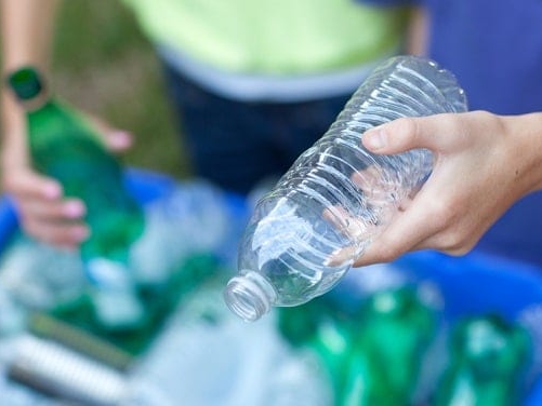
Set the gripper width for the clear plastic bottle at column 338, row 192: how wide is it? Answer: 6.5 cm.
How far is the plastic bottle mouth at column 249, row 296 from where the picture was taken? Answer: 84.1 cm.
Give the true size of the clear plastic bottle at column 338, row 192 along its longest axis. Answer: 19.0 cm.
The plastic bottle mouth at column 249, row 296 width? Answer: 2.8 cm.
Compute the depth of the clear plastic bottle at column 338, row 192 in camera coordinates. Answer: 86.0 cm.
